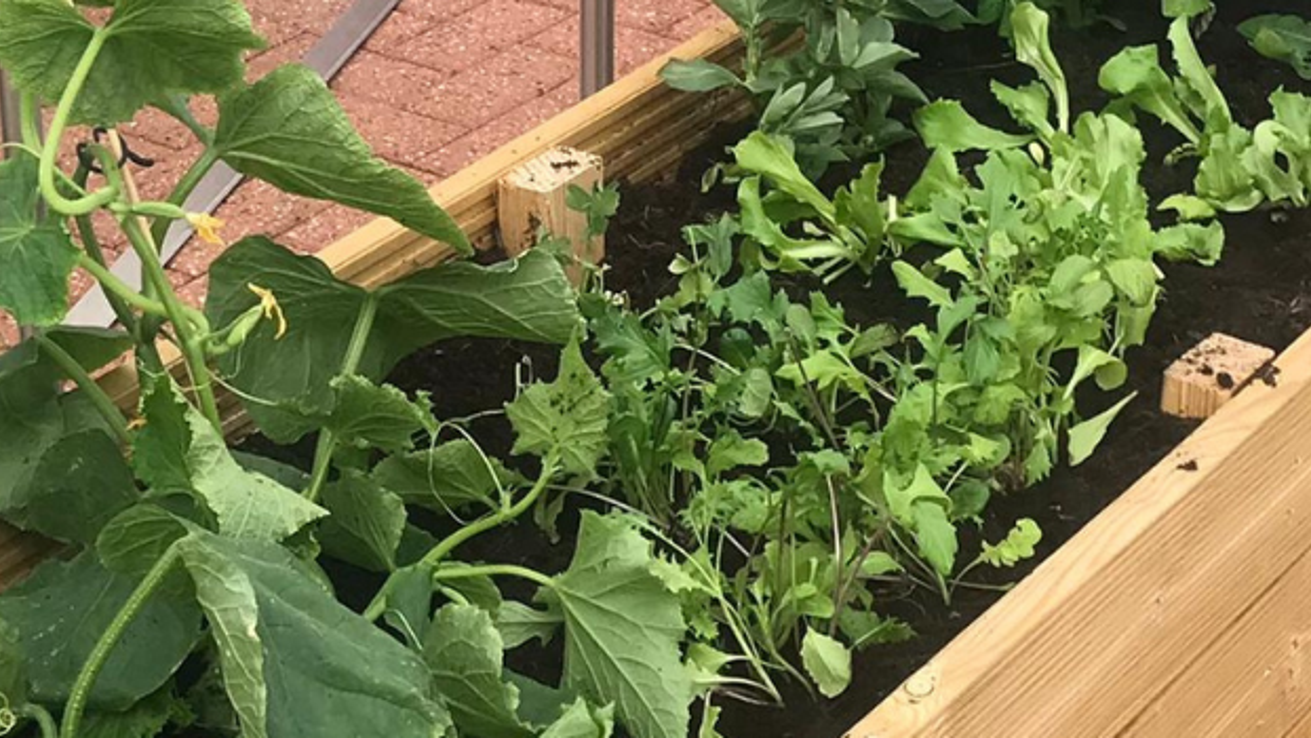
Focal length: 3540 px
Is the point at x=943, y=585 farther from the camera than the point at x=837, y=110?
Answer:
no
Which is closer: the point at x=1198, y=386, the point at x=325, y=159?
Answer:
point at x=325, y=159
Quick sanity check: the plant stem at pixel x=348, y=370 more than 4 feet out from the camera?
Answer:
yes
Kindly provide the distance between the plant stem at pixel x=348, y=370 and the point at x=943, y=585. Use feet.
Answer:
1.3
